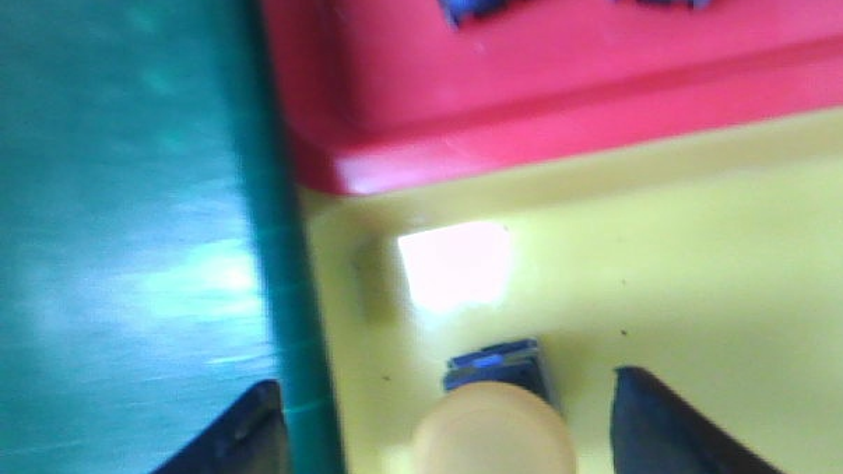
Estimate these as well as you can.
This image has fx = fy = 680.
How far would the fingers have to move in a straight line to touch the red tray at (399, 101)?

0.149 metres

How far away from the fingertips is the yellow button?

0.045 metres

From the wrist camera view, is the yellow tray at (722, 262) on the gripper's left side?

nope

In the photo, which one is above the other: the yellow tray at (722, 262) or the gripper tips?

the yellow tray at (722, 262)

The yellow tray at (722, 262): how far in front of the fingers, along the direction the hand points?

0.107 metres

